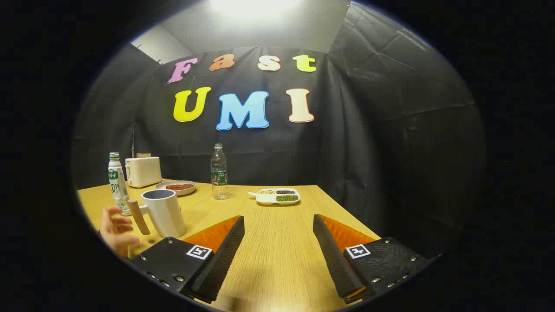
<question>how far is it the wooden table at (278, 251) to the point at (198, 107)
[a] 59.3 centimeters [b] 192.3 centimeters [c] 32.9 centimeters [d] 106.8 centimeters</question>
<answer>d</answer>
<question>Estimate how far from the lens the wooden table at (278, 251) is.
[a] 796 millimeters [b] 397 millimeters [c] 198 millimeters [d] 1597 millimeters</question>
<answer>c</answer>
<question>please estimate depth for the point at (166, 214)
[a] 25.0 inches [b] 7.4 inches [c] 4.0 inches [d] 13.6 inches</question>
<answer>b</answer>
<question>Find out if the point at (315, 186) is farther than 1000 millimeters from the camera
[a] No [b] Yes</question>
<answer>a</answer>
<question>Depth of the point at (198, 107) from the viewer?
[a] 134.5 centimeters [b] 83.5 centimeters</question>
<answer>b</answer>
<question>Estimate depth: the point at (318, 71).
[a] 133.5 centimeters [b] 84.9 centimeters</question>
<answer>b</answer>
